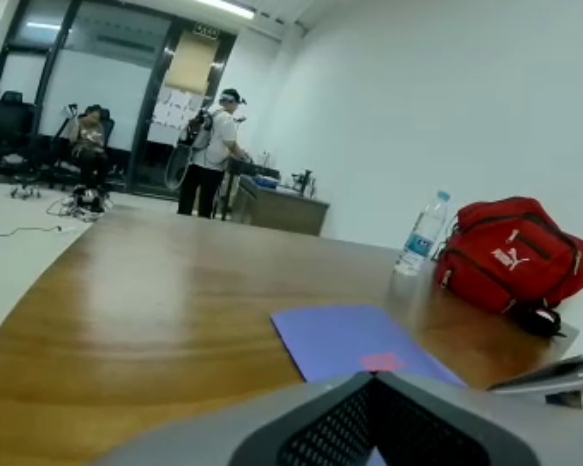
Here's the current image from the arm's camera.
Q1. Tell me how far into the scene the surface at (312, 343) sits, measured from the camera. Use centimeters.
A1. about 22.9 centimeters

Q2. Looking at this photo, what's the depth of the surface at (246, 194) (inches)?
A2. about 70.4 inches

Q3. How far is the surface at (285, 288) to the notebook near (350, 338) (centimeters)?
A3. about 12.7 centimeters

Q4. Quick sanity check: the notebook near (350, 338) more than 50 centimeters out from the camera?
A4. no

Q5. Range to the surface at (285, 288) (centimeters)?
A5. about 34.8 centimeters

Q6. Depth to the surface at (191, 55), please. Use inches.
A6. about 127.7 inches

